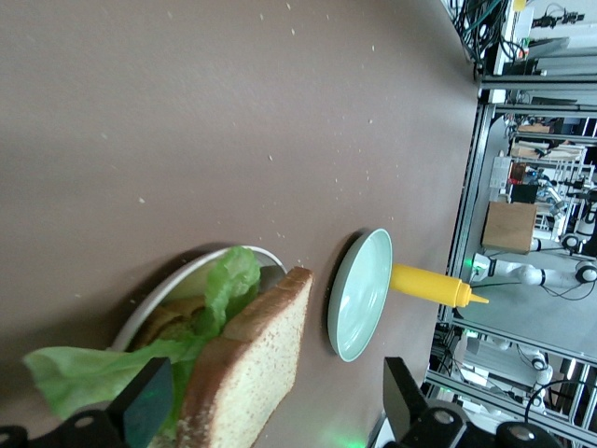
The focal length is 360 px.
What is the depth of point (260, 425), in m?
0.248
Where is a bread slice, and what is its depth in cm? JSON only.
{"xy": [245, 369], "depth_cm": 20.9}
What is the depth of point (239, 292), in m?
0.253
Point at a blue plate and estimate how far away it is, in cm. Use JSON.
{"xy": [359, 289], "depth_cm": 56.7}
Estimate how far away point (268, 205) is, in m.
0.327
